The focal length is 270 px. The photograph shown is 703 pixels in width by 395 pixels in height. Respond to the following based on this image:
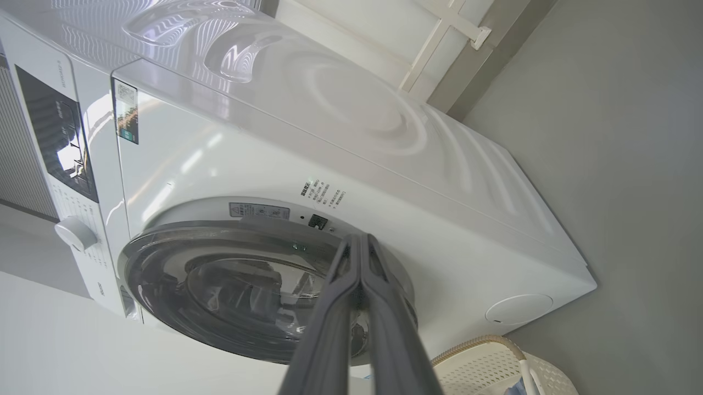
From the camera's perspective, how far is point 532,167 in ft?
2.054

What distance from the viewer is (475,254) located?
0.350 m

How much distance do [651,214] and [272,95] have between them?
22.40 inches

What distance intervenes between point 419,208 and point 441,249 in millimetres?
69

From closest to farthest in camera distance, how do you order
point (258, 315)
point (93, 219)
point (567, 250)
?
point (93, 219)
point (567, 250)
point (258, 315)

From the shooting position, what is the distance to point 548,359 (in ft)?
1.440

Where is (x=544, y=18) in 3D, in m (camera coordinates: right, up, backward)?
(0.565, 0.511, -0.763)

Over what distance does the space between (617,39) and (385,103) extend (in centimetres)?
50.8

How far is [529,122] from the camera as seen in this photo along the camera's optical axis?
69.0cm

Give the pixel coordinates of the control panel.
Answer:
[57,148]

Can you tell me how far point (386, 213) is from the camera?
31.1 cm

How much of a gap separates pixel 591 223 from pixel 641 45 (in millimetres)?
356

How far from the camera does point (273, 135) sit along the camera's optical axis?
0.287 meters

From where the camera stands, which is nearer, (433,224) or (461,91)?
(433,224)

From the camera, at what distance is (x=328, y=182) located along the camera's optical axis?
29.0 cm

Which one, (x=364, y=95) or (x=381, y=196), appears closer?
(x=381, y=196)

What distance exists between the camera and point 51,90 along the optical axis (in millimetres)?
266

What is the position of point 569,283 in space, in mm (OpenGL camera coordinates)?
(319, -128, -386)
